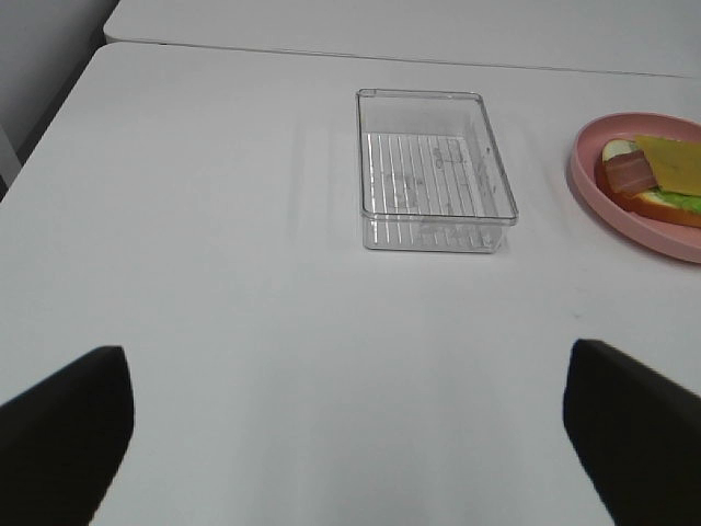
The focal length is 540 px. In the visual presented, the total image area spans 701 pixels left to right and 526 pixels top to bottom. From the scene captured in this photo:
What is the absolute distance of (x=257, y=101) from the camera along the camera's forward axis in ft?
2.02

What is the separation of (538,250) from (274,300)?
0.24 m

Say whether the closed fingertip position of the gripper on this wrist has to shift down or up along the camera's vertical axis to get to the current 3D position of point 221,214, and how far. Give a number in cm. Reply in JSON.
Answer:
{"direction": "up", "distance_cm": 5.4}

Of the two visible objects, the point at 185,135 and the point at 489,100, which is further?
the point at 489,100

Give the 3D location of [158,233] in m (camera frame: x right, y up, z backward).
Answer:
(-0.165, 0.004, -0.472)

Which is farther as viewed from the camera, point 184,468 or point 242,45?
point 242,45

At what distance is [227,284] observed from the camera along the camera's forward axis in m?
0.44

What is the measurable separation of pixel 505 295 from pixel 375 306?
0.11 metres

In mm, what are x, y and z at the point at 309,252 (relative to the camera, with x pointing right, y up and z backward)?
(-34, -12, -472)

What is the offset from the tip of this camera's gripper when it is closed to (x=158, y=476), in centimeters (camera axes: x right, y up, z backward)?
(-11.7, -11.5, -21.6)

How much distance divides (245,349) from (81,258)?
16.5cm

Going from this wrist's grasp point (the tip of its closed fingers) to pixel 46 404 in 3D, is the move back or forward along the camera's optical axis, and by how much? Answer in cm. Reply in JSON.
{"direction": "back", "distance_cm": 3.1}

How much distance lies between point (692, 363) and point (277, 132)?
43.4cm

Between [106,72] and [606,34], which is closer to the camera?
[106,72]

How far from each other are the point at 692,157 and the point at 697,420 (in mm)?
552

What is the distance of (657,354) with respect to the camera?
426 mm

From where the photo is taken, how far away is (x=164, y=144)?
55.5cm

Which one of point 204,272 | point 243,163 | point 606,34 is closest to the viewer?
point 204,272

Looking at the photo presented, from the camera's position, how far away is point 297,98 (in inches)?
24.73

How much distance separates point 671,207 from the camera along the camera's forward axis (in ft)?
1.67

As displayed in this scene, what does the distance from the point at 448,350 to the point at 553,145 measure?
1.005 ft

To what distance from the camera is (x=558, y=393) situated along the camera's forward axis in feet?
1.30

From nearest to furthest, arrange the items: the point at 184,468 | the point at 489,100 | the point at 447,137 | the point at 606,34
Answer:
the point at 184,468 → the point at 447,137 → the point at 489,100 → the point at 606,34

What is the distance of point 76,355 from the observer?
38.8cm

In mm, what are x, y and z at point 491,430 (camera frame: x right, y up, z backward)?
(98, -131, -373)

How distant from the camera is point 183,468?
13.41 inches

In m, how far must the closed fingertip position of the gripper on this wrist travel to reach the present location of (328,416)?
0.27
